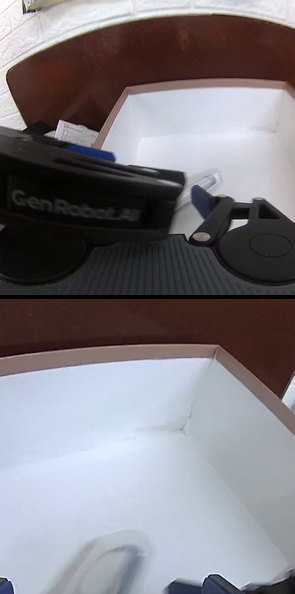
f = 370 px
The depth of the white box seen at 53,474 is 13 inches.
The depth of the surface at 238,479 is 15 inches.
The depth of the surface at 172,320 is 13 inches.
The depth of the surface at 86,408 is 13 inches.
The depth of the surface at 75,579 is 11 inches.
